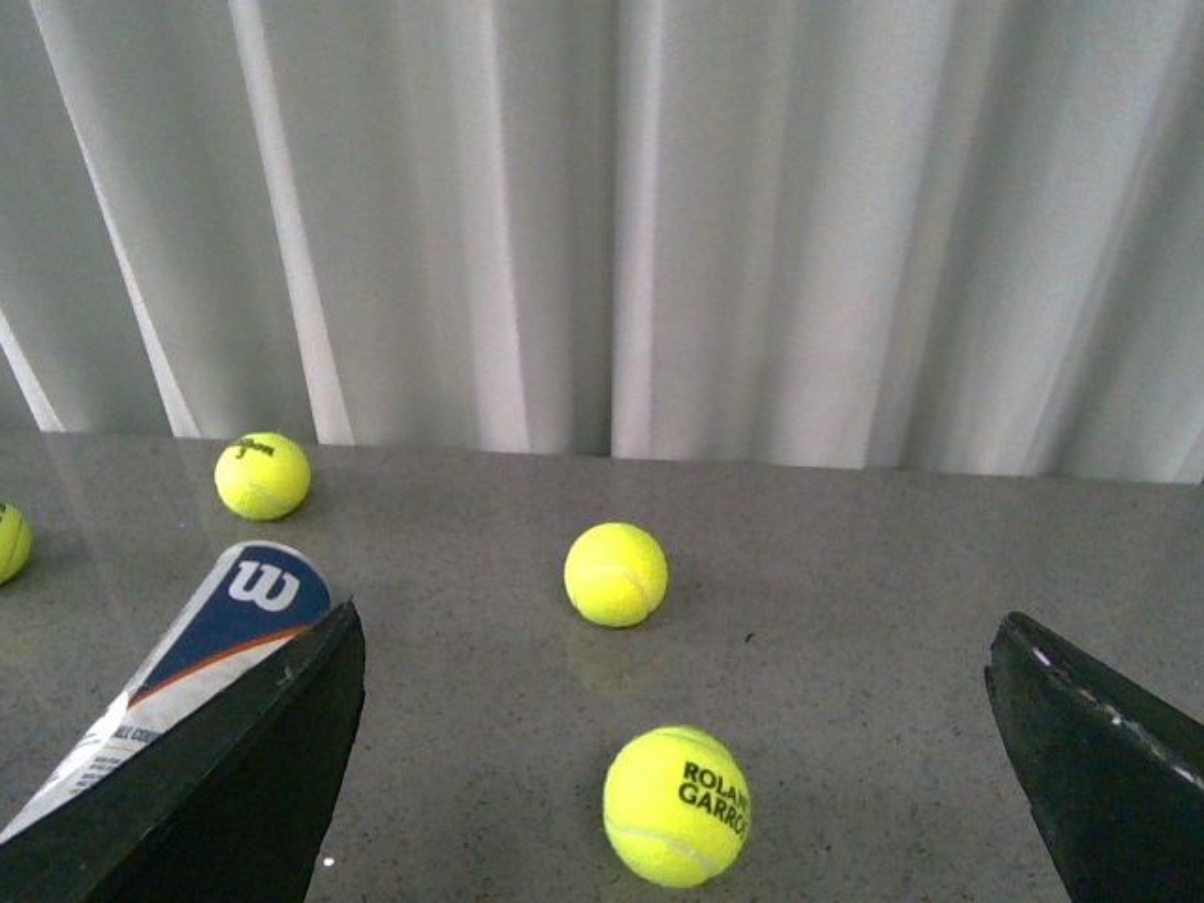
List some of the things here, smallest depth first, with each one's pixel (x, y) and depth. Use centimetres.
- yellow tennis ball: [678, 806], 32.4 cm
- yellow tennis ball: [616, 574], 47.0 cm
- yellow tennis ball: [15, 535], 52.8 cm
- yellow tennis ball: [262, 476], 57.3 cm

